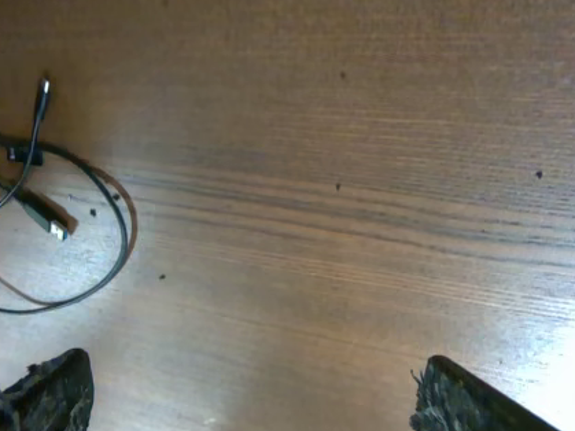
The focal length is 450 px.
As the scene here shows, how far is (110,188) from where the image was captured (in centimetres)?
29.7

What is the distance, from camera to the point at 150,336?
0.340 meters

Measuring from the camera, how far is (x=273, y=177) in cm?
25.6

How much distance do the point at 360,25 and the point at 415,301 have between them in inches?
5.95

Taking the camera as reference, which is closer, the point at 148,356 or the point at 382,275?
the point at 382,275

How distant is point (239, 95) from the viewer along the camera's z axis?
0.244m

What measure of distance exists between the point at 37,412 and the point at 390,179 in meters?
0.197

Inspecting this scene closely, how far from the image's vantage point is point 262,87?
0.238 metres

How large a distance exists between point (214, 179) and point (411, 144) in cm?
11.5

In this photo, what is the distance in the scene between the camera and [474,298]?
9.69 inches

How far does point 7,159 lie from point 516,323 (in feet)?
1.149

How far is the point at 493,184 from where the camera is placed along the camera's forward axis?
0.221 metres

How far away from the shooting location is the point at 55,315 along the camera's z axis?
1.209 ft

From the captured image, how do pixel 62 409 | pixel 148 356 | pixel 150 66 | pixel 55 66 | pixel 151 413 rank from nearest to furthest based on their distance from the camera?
pixel 62 409
pixel 150 66
pixel 55 66
pixel 148 356
pixel 151 413

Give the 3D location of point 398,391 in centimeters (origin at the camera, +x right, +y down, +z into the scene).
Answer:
(7.0, 11.1, 28.5)

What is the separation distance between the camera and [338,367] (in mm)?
293

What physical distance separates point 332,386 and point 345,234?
0.370ft

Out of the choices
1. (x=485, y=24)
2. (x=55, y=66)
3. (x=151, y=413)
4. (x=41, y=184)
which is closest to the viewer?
(x=485, y=24)

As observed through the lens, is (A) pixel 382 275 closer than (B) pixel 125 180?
Yes

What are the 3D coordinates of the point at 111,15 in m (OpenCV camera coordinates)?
(-0.102, -0.116, 0.250)

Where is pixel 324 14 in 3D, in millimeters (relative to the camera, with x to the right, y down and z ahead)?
(18, -97, 215)

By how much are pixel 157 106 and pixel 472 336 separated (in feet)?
0.740

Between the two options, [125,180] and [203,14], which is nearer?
[203,14]
